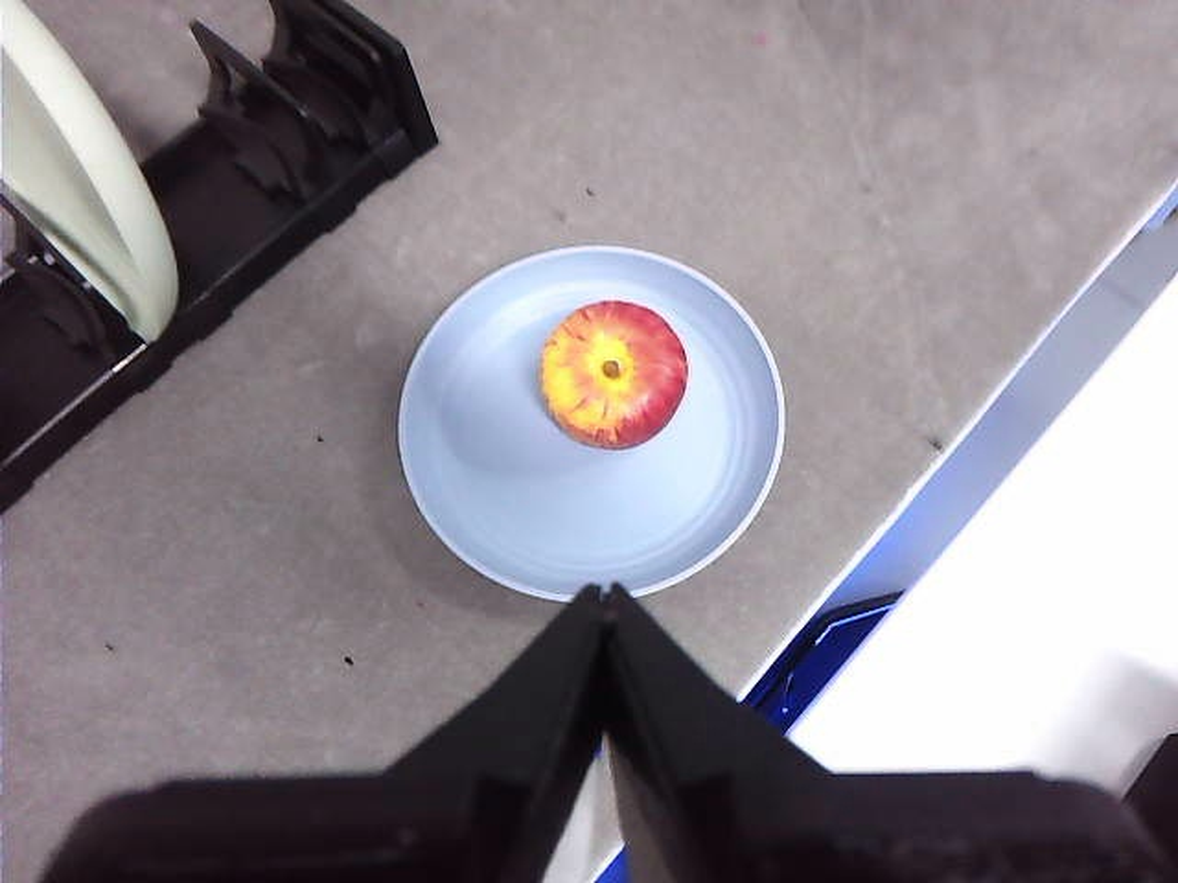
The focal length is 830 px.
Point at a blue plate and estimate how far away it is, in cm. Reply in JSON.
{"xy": [499, 479], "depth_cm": 43.6}
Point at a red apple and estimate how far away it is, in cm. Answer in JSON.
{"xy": [612, 374], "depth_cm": 39.6}
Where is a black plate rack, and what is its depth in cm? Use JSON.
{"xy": [278, 166], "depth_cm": 50.2}
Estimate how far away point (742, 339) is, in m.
0.44
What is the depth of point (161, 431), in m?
0.47
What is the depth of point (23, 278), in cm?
49.0
